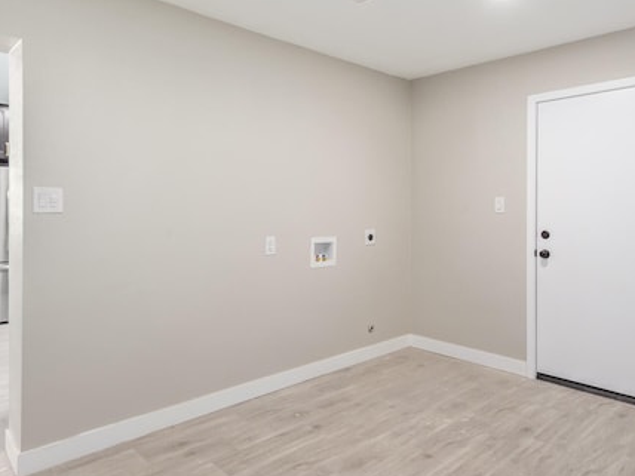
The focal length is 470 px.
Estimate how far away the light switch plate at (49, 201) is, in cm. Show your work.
Endpoints: (32, 199), (63, 199)
Actual size ≈ 15.7 cm
Size in the image = 63 - 32 = 31 px
Distance = focal length × actual size / size in the image = 470 × 15.7 / 31 = 238.0 cm
